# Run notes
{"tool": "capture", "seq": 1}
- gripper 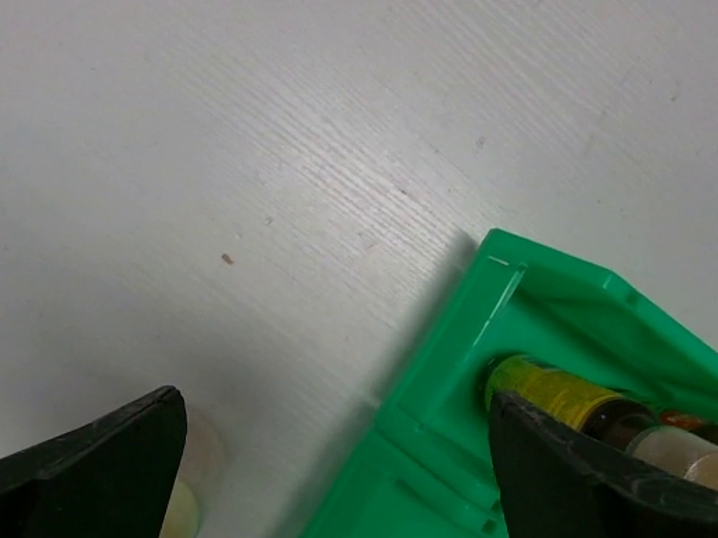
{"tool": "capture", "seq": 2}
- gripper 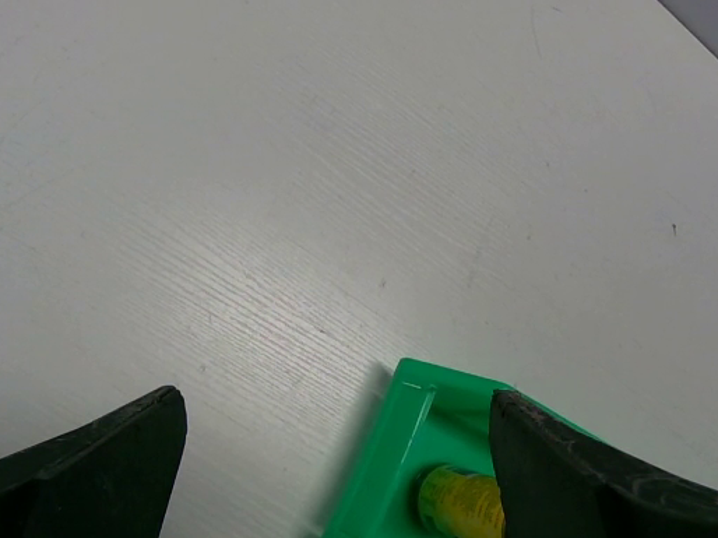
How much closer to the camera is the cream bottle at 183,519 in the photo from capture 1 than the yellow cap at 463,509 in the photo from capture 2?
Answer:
70 millimeters
